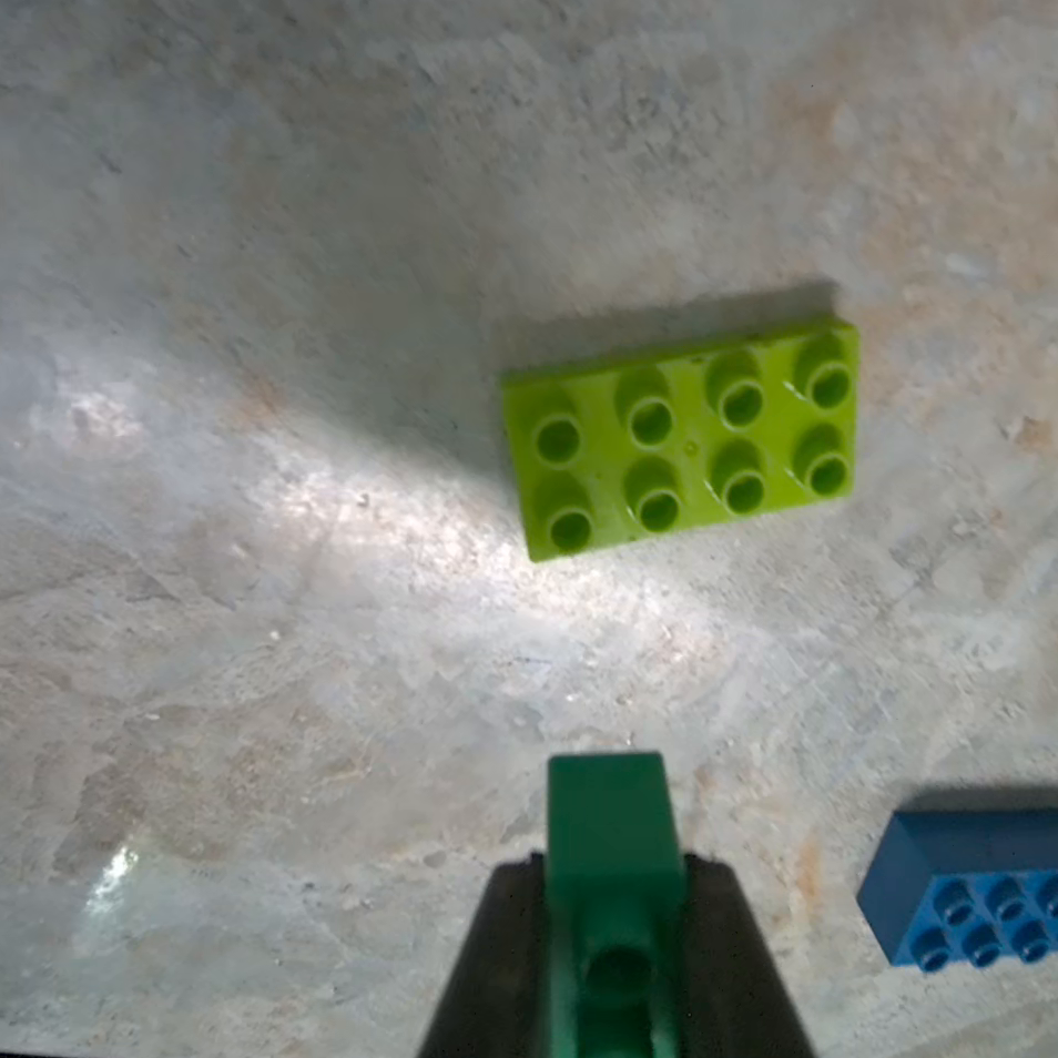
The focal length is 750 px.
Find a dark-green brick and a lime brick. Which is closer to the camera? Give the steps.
Dark-green brick: at (610, 815), depth ≈ 8.7 cm
Lime brick: at (685, 440), depth ≈ 13.2 cm
Depths: 8.7 < 13.2
Closer to the camera: dark-green brick
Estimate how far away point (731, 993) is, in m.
0.067
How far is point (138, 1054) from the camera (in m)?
0.177
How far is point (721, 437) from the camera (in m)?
0.133
